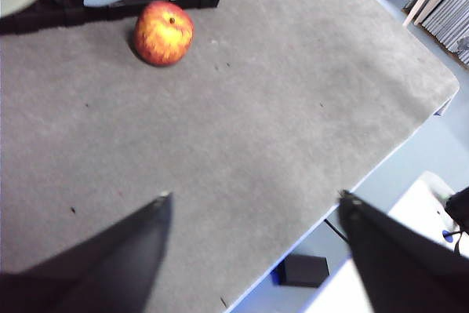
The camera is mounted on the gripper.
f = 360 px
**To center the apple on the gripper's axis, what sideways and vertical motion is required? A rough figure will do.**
109 mm to the left; 40 mm up

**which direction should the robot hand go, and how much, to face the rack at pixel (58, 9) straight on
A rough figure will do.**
235 mm to the left; 59 mm up

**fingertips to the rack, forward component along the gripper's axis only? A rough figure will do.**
333 mm

